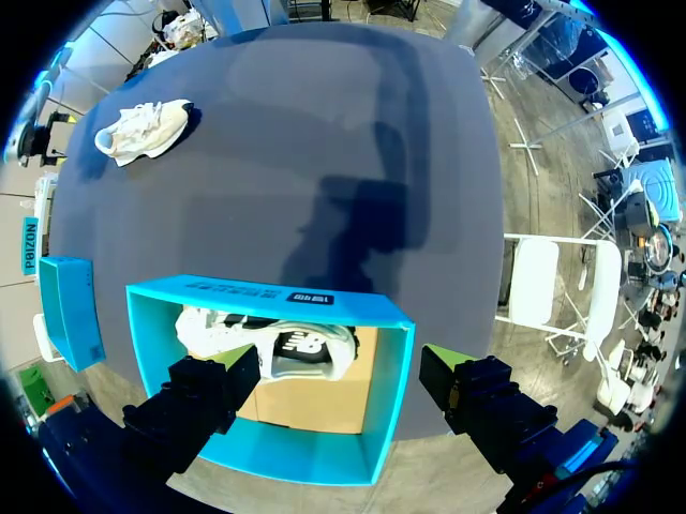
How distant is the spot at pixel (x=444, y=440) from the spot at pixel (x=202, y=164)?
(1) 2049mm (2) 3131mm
(1) 2049mm
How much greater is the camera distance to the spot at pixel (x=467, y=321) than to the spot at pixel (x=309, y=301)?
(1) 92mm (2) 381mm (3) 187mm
(1) 92mm
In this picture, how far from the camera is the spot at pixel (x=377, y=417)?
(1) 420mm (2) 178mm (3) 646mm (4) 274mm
(4) 274mm
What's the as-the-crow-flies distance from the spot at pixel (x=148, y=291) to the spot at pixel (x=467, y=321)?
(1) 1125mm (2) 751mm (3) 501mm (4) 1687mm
(3) 501mm
